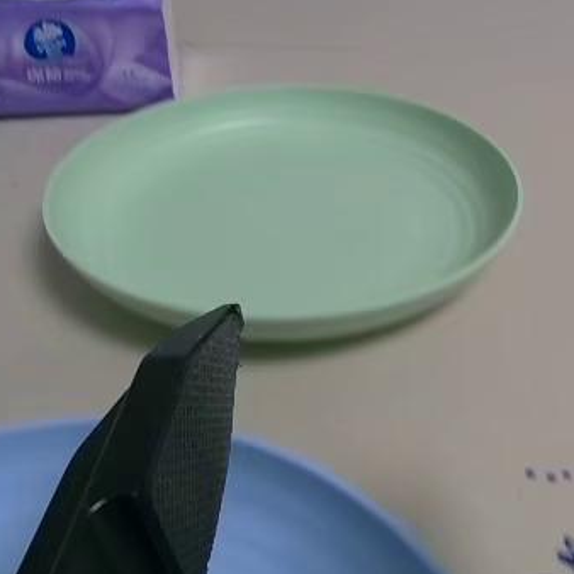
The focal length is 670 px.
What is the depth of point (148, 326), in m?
0.25
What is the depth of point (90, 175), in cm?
29.5
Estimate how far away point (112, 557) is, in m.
0.08
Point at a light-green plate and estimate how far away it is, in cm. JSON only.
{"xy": [333, 211], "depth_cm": 31.2}
